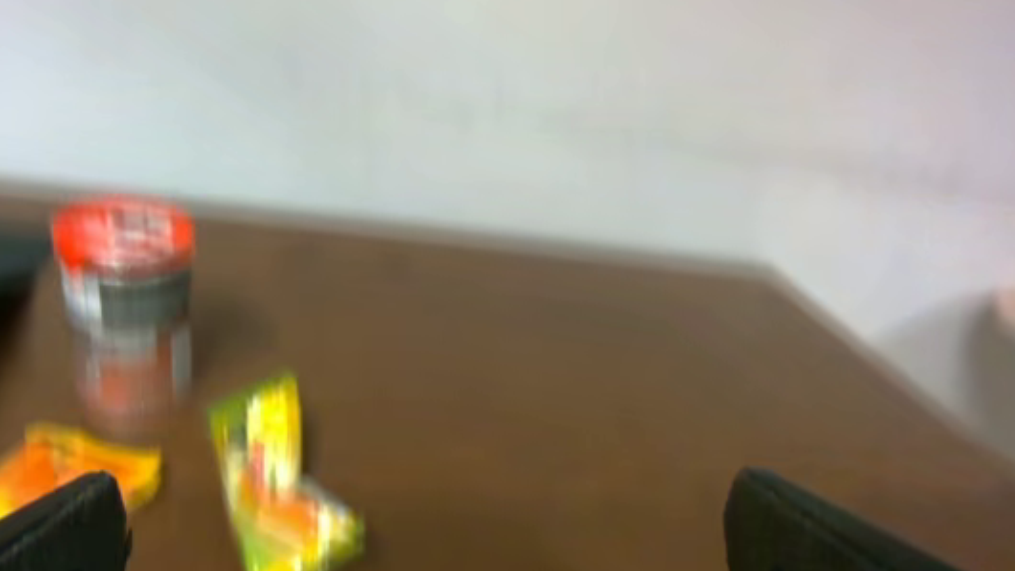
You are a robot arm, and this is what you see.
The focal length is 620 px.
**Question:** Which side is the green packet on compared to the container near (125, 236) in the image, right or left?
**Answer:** right

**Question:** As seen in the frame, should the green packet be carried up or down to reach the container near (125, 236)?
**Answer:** up

